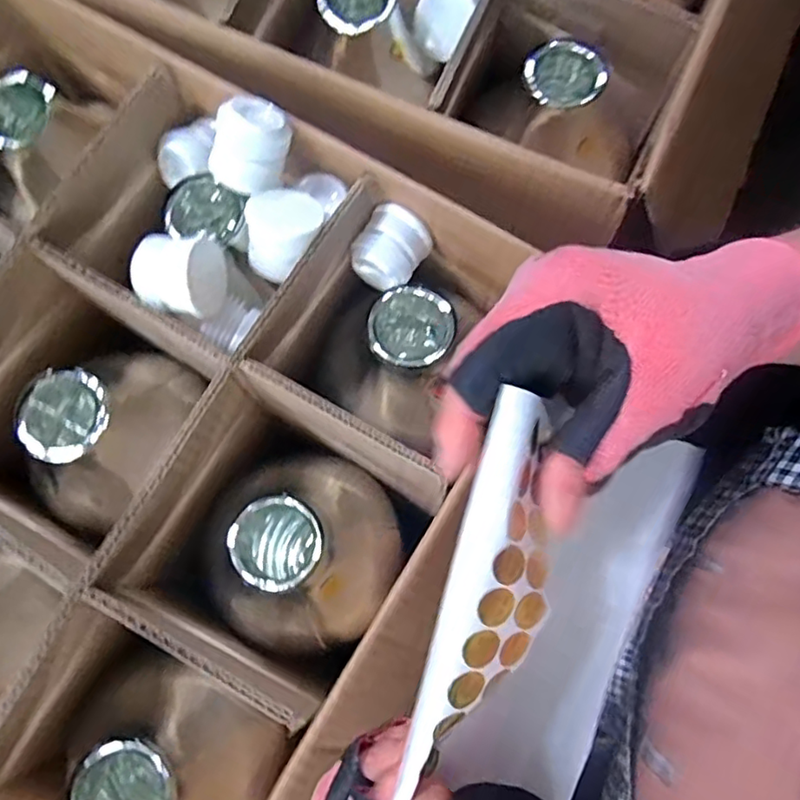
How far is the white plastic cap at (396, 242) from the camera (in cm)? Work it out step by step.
Edge pixels: (414, 213), (368, 286)
True size ≈ 5.5 cm
Apparent size = √((414 - 368)² + (286 - 213)²) = 86 px
Focal length ≈ 600 px
Distance = focal length · true size / apparent size = 600 · 5.5 / 86 = 38.4 cm
